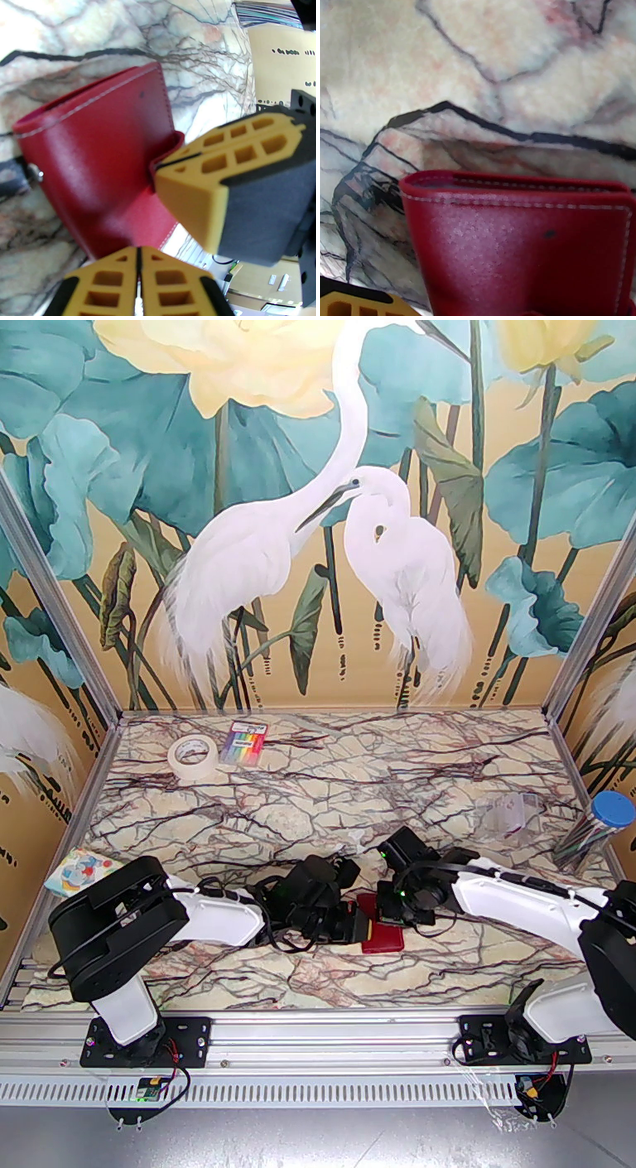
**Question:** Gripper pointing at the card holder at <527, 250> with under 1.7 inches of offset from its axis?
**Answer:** Yep.

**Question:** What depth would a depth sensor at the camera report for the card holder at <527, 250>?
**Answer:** About 3.4 inches.

